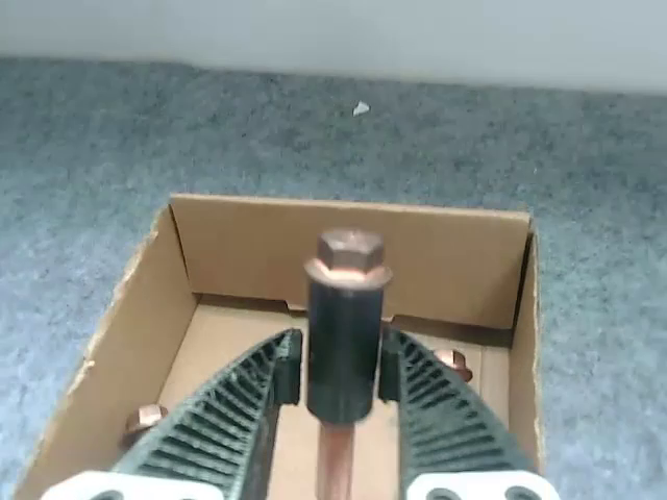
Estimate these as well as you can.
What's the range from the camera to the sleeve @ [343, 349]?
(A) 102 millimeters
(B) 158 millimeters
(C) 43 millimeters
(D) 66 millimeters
A
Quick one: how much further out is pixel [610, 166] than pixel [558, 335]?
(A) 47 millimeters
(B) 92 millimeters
A
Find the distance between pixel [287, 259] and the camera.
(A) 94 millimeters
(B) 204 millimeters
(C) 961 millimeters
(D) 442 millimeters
B
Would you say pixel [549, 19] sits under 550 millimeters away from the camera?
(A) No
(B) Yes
B
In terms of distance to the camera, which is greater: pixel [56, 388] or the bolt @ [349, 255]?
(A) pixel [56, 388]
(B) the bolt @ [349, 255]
A
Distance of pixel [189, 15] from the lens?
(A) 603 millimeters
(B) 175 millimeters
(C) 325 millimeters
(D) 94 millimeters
C
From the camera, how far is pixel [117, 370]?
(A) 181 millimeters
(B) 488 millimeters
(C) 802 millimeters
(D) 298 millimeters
A
